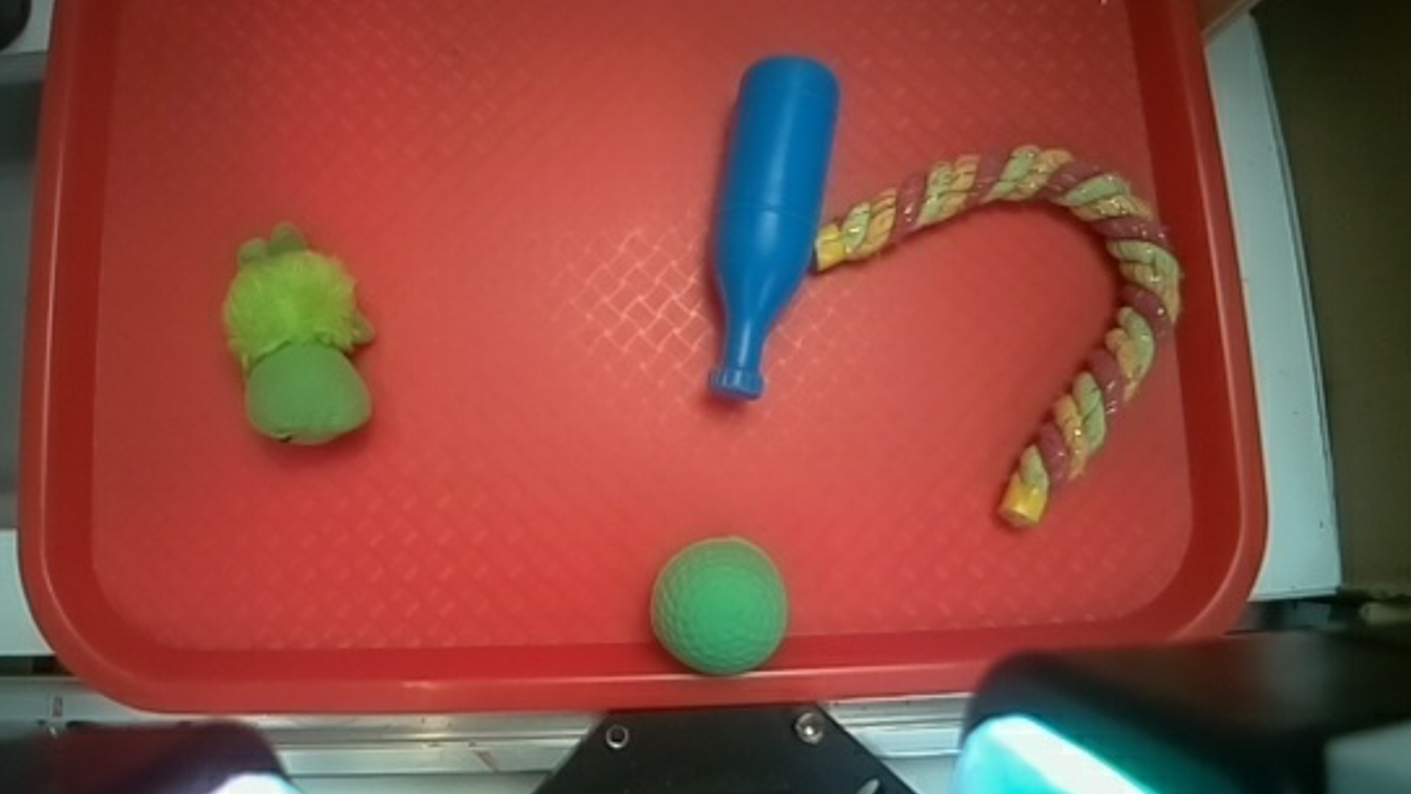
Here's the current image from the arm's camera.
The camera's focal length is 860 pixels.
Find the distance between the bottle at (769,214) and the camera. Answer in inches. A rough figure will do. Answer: 10 in.
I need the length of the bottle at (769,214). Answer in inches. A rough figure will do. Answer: 4 in.
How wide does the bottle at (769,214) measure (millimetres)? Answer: 32 mm.
